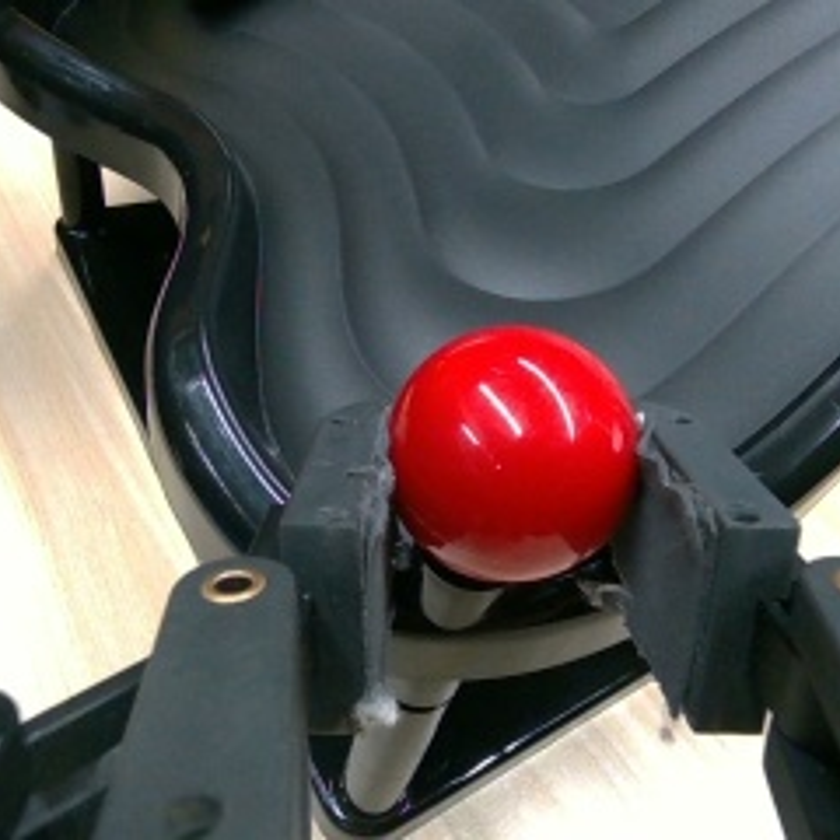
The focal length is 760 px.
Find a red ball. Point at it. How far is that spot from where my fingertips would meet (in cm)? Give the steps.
Where the fingertips would meet: pixel (496, 463), depth ≈ 11.2 cm
Red ball: pixel (512, 411), depth ≈ 8.5 cm
Forward = object depth - fingertip depth = 8.5 - 11.2 = -2.7 cm
Right of the fingertips ≈ 0.0 cm
Down from the fingertips ≈ -0.7 cm
Distance = √(forward² + right² + down²) = √((-2.7)² + 0.0² + (-0.7)²) = 2.8 cm
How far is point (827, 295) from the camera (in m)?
0.136
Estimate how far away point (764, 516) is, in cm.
7.3
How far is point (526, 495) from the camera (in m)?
0.083
